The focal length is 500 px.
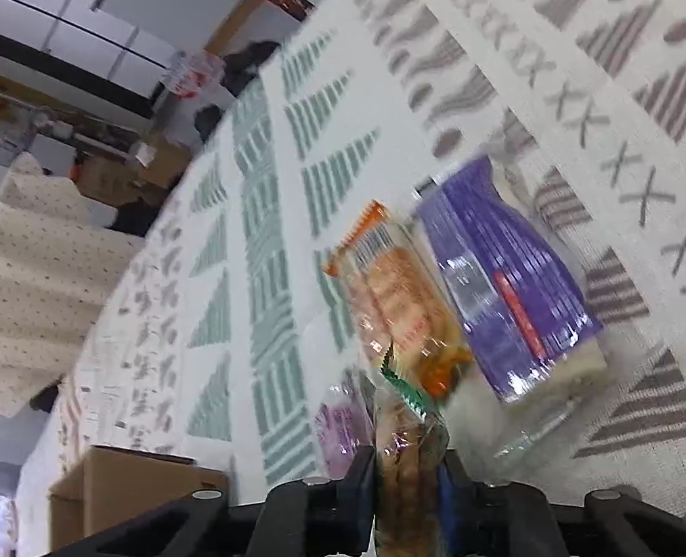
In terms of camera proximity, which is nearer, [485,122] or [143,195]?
[485,122]

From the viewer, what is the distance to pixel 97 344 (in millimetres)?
722

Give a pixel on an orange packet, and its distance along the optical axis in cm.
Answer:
(401, 298), 21.4 cm

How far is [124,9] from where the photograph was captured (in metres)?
2.190

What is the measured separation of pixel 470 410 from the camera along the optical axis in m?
0.189

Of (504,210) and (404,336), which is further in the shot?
(404,336)

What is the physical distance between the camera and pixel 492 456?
17.4 centimetres

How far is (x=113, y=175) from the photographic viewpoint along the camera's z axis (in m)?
2.042

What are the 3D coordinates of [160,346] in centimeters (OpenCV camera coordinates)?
(-19.2, 6.6, 50.2)

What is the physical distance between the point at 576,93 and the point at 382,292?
12.6 centimetres

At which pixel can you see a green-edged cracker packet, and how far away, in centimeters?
(405, 467), 12.1 centimeters

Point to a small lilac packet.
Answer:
[335,433]

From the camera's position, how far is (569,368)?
13.9 cm

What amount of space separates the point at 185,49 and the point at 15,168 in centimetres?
182.2

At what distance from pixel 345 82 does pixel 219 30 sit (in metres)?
2.477

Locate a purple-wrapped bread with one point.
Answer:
(503,291)

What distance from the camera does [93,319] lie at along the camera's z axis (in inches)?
37.63

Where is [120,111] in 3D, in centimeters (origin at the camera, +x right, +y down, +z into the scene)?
(-153.5, -116.4, 309.6)

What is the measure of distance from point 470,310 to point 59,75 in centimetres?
352.2

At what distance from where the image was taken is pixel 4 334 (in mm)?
842

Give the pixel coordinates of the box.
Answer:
[124, 480]

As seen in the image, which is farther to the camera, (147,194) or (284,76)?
(147,194)
